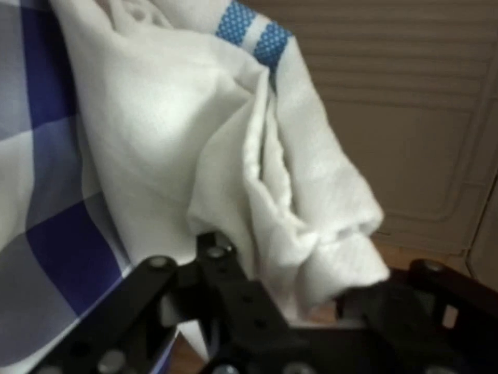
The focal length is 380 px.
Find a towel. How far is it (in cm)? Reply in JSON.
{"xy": [222, 160], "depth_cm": 13.8}
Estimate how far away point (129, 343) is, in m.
0.090
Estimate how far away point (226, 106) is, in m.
0.145
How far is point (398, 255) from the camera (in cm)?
31.1
